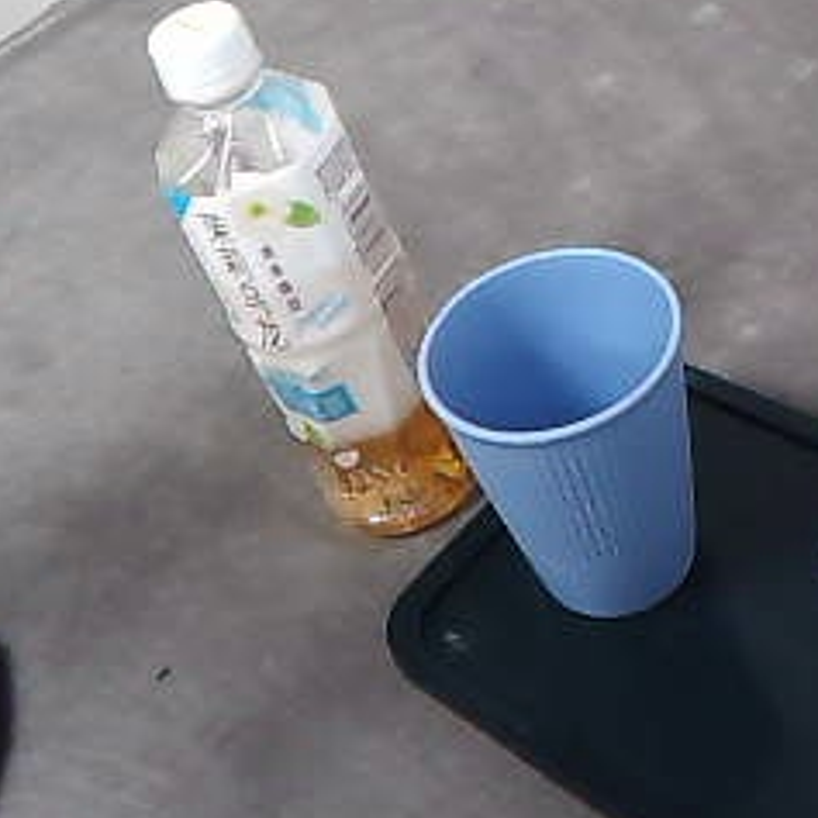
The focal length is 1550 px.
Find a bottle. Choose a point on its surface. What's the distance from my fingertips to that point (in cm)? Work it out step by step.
Where the fingertips would meet: at (519, 675), depth ~ 12.3 cm
Bottle: at (298, 253), depth ~ 47.4 cm
Forward = object depth - fingertip depth = 47.4 - 12.3 = 35.1 cm
Right of the fingertips ~ -6.5 cm
Down from the fingertips ~ -4.4 cm
Straight-line distance = sqrt(forward**2 + right**2 + down**2) = sqrt(35.1**2 + (-6.5)**2 + (-4.4)**2) = 36.0 cm
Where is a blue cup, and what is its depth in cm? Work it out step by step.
Pixel: (553, 374)
Opposite edges: (544, 254), (567, 605)
Size in the image = sqrt((567 - 544)**2 + (605 - 254)**2) = 352 px
Physical size ~ 11.7 cm
Distance from the camera = focal length * physical size / size in the image = 1550 * 11.7 / 352 = 51.5 cm
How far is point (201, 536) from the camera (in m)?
0.60
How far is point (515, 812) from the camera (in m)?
0.48
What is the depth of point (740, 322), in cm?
61.3
